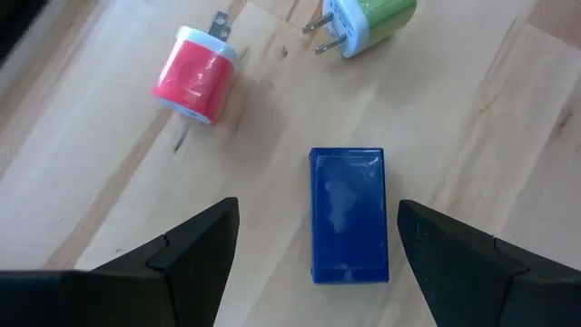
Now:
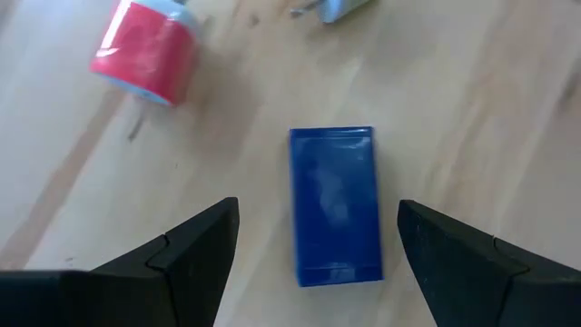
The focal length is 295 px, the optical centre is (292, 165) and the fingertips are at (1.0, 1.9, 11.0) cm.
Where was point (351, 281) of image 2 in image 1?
[359, 281]
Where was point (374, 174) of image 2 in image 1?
[383, 189]
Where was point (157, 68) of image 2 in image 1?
[203, 93]
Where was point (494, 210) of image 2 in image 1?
[494, 223]
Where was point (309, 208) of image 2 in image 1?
[324, 216]
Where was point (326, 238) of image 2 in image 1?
[340, 242]
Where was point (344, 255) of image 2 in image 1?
[354, 258]
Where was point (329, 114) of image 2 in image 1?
[345, 135]
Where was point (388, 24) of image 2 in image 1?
[400, 60]
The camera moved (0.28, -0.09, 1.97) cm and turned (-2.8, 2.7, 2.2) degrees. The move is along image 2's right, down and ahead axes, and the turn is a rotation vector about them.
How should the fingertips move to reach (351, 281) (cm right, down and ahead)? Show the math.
In image 1: (359, 281)
Lens distortion: small
Corrected for the turn = (359, 281) rotated by (2.8, -2.7, -2.2) degrees = (347, 261)
Shift in y = 261 − 281 = -20 px
Pixels from centre = 261 − 165 = 96 px
Depth = (focal length × move down − pixels from centre × move ahead) ÷ shift = (295 × (-0.09) − 96 × 1.97) ÷ (-20) = (-26.55 − 189.12) ÷ (-20) = -215.67 ÷ (-20) = 10.8 cm
Right of the camera = (x − centre x) × depth ÷ focal length = (351 − 292) × 10.8 ÷ 295 = 2.2 cm
Down from the camera = (y − centre y) × depth ÷ focal length = (281 − 165) × 10.8 ÷ 295 = 4.2 cm
Offset = (right, down, depth) − fingertips = (2.2, 4.2, 10.8) − (1.0, 1.9, 11.0) = (1.2, 2.3, -0.2) cm
Between the fingers? no
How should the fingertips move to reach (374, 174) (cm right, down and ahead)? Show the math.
In image 1: (383, 189)
Lens distortion: small
Corrected for the turn = (383, 189) rotated by (2.8, -2.7, -2.2) degrees = (368, 171)
Shift in x = 368 − 374 = -6 px, too small to triangulate
Estimated depth ≈ 11.6 cm
Right of the camera = (x − centre x) × depth ÷ focal length = (374 − 292) × 11.6 ÷ 295 = 3.2 cm
Down from the camera = (y − centre y) × depth ÷ focal length = (174 − 165) × 11.6 ÷ 295 = 0.4 cm
Offset = (right, down, depth) − fingertips = (3.2, 0.4, 11.6) − (1.0, 1.9, 11.0) = (2.2, -1.5, 0.6) cm
Between the fingers? maybe
